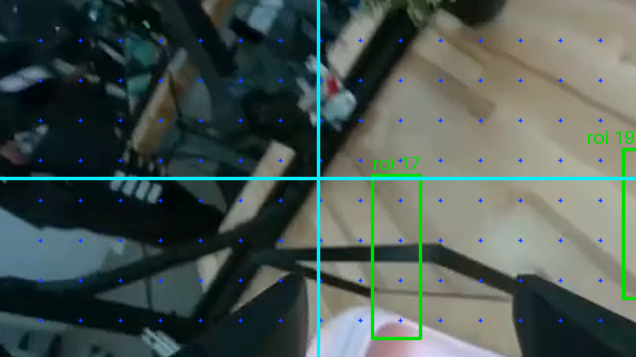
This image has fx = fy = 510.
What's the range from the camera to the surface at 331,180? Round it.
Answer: 71 cm
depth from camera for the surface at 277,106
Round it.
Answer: 68 cm
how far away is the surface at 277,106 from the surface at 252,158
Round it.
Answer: 124 cm
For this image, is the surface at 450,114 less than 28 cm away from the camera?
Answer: Nope
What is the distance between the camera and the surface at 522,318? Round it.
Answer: 10 cm
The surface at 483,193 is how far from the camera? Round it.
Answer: 49 cm
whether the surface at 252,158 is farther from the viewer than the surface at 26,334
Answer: Nope
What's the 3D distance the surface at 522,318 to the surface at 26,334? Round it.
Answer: 428 cm
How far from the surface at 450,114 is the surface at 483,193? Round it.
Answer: 12 cm
